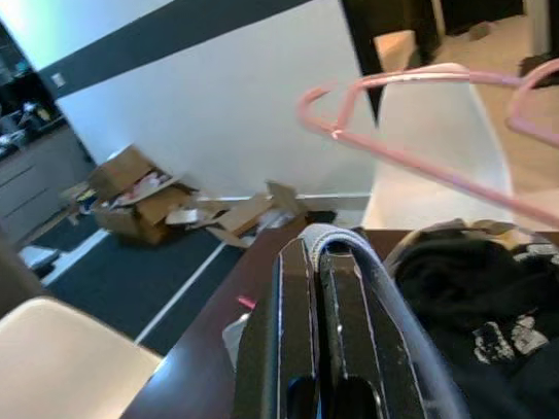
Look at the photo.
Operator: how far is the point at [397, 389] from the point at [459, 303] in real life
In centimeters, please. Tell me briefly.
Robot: Looks like 48.3 centimeters.
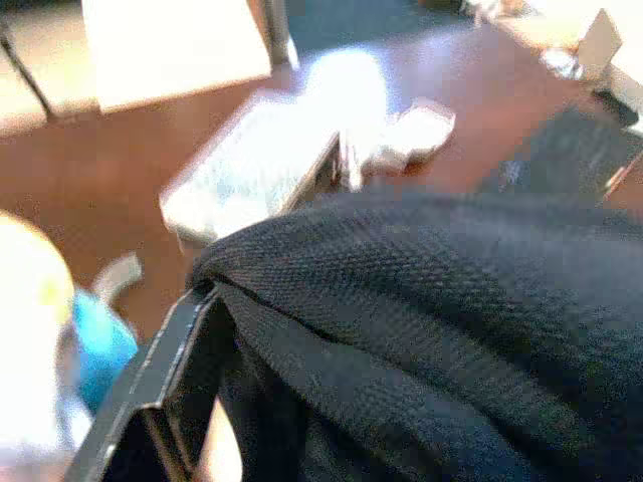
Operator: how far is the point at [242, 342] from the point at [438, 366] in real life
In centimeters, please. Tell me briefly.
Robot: Looks like 4.8 centimeters.
